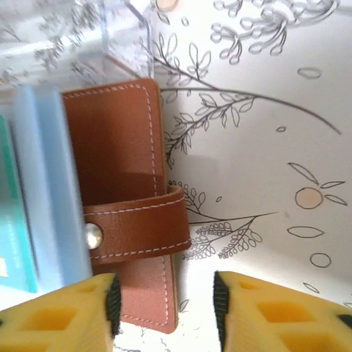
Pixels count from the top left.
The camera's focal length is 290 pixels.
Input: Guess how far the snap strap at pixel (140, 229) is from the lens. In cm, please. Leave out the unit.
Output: 10
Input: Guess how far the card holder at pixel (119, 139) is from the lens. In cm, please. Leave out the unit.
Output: 11
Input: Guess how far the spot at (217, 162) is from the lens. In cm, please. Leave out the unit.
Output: 11
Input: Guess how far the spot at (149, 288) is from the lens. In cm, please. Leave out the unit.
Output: 12
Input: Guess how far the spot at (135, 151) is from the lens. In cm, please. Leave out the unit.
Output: 11
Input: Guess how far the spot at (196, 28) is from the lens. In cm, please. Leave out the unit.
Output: 10
